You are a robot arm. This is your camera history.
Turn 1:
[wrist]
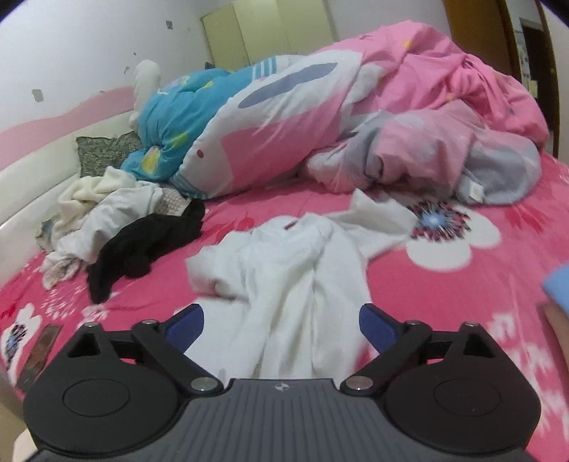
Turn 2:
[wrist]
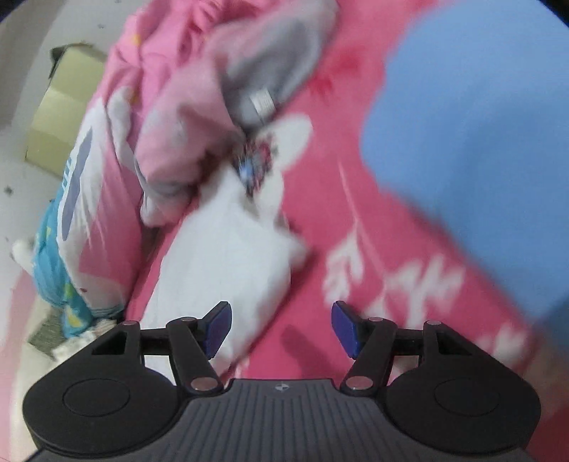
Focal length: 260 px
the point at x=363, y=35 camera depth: 27.7 centimeters
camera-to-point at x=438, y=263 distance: 12.2 centimeters
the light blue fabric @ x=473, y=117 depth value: 7.1 centimeters
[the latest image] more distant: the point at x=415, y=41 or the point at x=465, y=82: the point at x=415, y=41
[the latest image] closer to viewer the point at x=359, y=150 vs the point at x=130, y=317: the point at x=359, y=150
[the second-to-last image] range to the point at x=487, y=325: 20.3 centimeters
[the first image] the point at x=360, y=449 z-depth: 3.7 centimeters
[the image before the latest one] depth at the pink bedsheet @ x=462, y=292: 25.2 centimeters
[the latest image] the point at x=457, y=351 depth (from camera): 6.6 centimeters
